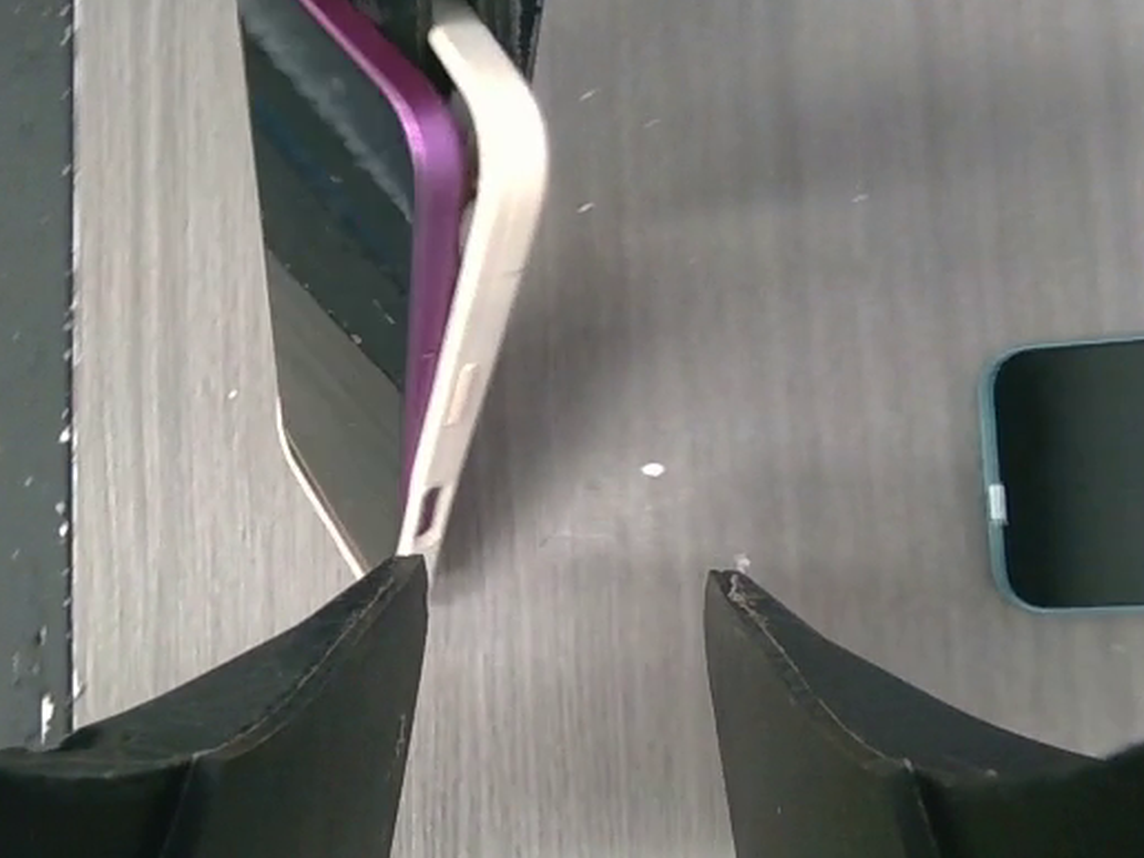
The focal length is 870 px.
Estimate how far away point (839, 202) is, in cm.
24.5
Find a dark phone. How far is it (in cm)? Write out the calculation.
Position in the image: (1134, 451)
Edge pixels: (1132, 341), (1139, 607)
Apparent span = √((1139 - 1132)² + (607 - 341)²) = 266 px
True span ≈ 6.9 cm
Distance from the camera = focal length × true span / apparent span = 870 × 6.9 / 266 = 22.6 cm
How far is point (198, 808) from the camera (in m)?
0.062
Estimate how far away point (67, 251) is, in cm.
28.6
